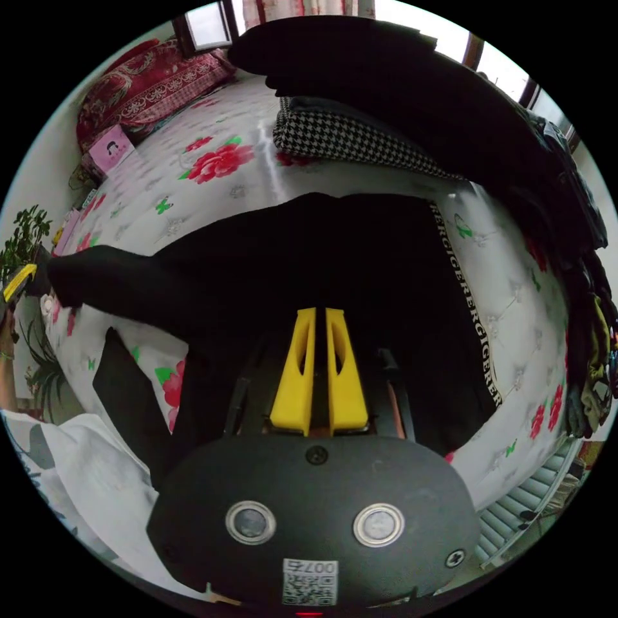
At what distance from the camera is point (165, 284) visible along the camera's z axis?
19.7 centimetres

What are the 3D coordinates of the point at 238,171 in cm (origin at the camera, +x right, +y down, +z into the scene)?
(-13.3, -26.6, 25.7)

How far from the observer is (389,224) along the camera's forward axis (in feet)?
0.687

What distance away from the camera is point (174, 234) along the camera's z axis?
232 mm

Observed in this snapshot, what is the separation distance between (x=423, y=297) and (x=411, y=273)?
3.2 cm

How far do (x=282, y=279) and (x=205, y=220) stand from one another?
17.5 centimetres

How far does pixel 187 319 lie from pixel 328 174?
12.06 inches

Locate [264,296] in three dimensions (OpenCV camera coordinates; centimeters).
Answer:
(-5.0, -2.1, 19.5)

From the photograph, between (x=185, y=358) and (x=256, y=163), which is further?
(x=256, y=163)

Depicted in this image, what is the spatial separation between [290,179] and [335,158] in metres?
0.093

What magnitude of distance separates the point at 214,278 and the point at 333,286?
143 millimetres

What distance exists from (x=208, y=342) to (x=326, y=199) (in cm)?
24.4

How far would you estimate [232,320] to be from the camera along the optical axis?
0.193m

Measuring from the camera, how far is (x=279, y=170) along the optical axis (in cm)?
25.2

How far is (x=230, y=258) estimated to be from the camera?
20.4 centimetres

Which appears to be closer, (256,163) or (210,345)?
(210,345)

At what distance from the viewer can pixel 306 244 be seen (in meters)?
0.207

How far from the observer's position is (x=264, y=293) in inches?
7.71

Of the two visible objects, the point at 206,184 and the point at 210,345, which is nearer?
the point at 210,345

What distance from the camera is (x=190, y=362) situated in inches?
7.34

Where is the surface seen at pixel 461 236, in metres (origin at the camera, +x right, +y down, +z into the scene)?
(0.247, -0.127, 0.215)
